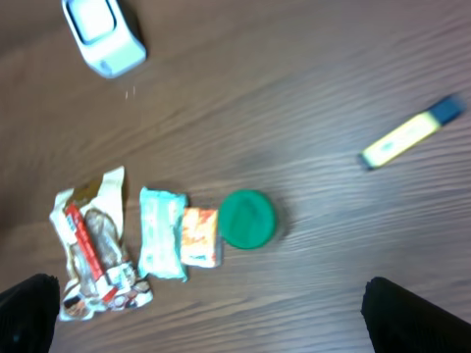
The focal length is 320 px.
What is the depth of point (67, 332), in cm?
52.6
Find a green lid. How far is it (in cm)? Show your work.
Pixel: (247, 215)
Edge pixels: (218, 220), (277, 220)
Span in pixels = 277 - 218 = 59 px
Real span ≈ 6.4 cm
Distance from the camera = focal length * real span / span in pixels = 320 * 6.4 / 59 = 34.7 cm
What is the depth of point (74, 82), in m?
0.585
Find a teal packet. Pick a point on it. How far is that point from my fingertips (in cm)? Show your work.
Where the fingertips would meet: at (212, 291), depth ≈ 9.5 cm
Teal packet: at (162, 204), depth ≈ 44.6 cm
Forward = object depth - fingertip depth = 44.6 - 9.5 = 35.1 cm
Right of the fingertips ≈ -7.0 cm
Down from the fingertips ≈ 0.6 cm
Straight-line distance = sqrt(forward^2 + right^2 + down^2) = sqrt(35.1^2 + (-7.0)^2 + 0.6^2) = 35.8 cm
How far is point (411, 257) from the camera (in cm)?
35.1
